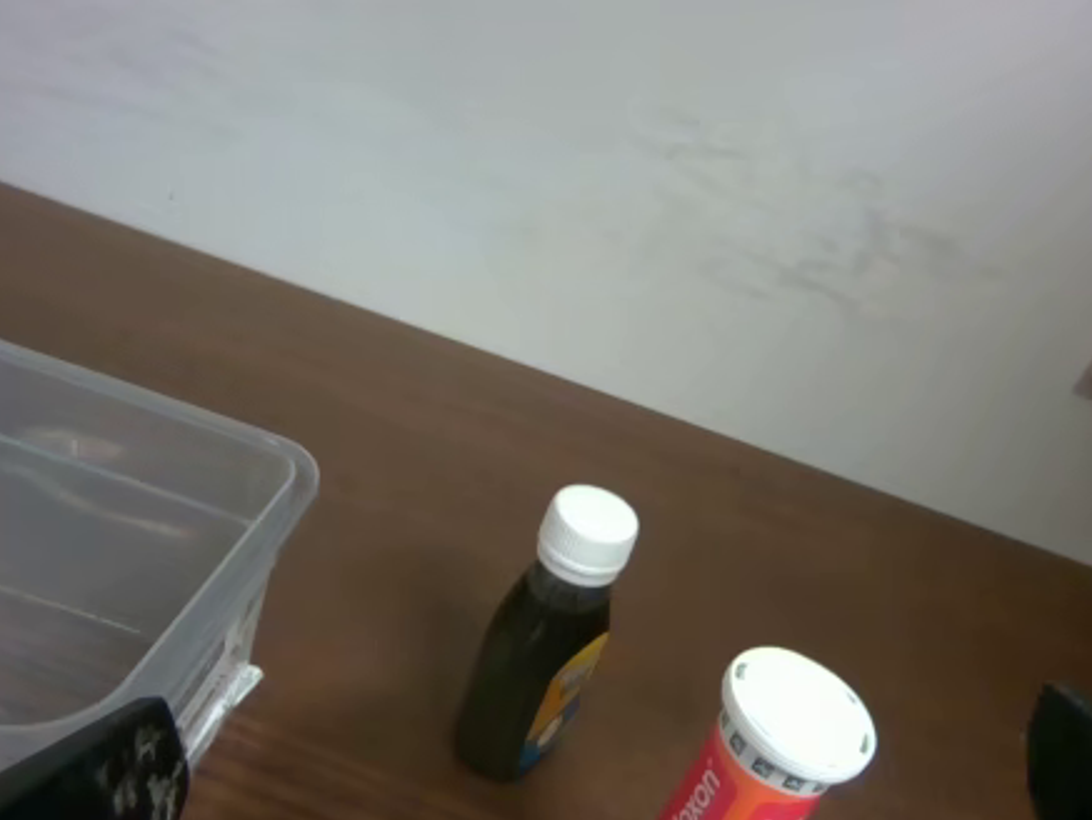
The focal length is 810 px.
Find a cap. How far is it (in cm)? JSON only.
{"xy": [588, 526], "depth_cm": 25.7}
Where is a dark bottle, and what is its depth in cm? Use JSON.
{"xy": [543, 646], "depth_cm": 26.9}
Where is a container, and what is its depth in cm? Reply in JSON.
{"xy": [38, 516], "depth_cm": 28.1}
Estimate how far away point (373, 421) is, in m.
0.492
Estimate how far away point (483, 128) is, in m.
0.561
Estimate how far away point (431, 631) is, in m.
0.354
